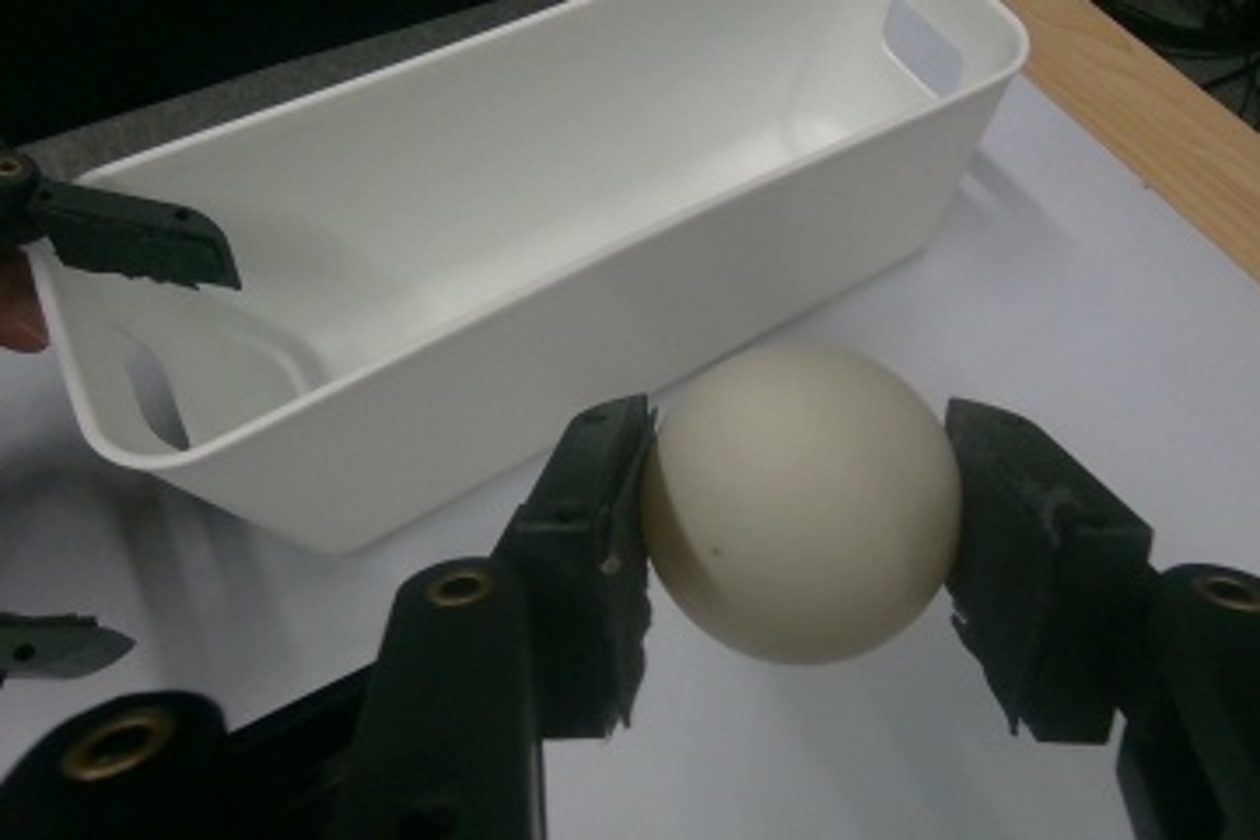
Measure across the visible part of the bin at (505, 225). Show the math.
Actual size: about 26.6 cm
Edges: (74, 412), (1014, 80)
Apparent size = sqrt((1014 - 74)^2 + (412 - 80)^2) = 997 px
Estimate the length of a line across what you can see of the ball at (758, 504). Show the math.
Actual size: about 3.7 cm
Edges: (645, 504), (960, 504)
Apparent size = 960 - 645 = 315 px
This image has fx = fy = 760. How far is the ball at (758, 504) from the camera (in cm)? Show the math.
Distance = focal length * actual size / apparent size = 760 * 3.7 / 315 = 8.9 cm
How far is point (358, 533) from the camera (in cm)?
23.8
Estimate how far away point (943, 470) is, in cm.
9.0
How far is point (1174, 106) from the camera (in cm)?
38.8
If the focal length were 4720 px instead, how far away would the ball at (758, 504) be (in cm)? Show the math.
Distance = focal length * actual size / apparent size = 4720 * 3.7 / 315 = 55.4 cm
